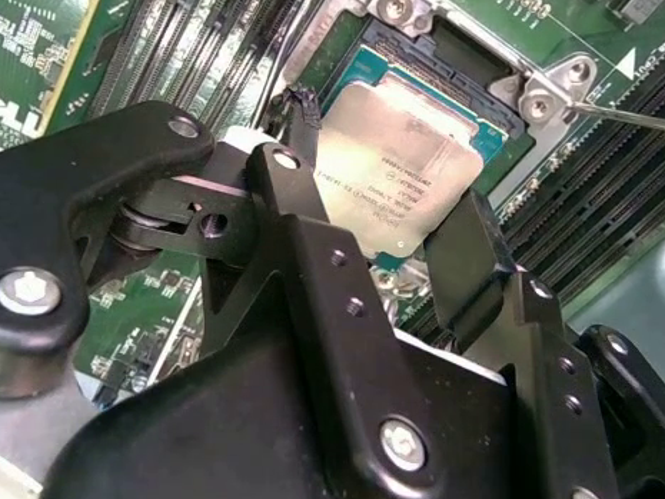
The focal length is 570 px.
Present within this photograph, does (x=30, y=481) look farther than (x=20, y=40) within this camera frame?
No

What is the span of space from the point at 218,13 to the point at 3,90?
0.219ft

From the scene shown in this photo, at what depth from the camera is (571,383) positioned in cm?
9.3

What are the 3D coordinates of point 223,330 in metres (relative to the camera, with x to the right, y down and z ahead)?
(-0.019, 0.014, 0.102)

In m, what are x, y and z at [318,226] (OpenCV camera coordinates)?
(-0.002, -0.004, 0.093)

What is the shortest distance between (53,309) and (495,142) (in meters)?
0.121

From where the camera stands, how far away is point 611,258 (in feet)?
0.589

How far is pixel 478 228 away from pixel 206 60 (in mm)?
82

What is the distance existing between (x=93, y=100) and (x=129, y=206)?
0.208 feet

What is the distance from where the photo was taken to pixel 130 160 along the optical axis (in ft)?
0.298

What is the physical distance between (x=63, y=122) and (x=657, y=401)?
0.142 metres

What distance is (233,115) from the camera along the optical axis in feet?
0.507

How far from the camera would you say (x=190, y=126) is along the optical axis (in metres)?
0.109

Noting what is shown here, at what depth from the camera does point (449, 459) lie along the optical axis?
75 millimetres

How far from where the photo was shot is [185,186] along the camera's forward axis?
0.102 meters

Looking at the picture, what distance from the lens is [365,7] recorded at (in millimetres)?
137

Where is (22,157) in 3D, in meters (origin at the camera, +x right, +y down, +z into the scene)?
(-0.044, -0.013, 0.079)

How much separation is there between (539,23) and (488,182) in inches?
1.84

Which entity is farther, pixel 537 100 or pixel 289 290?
pixel 537 100

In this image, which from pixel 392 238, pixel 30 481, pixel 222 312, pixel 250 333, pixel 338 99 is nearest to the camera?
pixel 30 481

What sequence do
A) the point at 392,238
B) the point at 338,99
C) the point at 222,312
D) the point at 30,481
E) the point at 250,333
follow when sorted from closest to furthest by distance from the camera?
the point at 30,481 < the point at 250,333 < the point at 222,312 < the point at 338,99 < the point at 392,238

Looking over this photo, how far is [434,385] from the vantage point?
86 millimetres
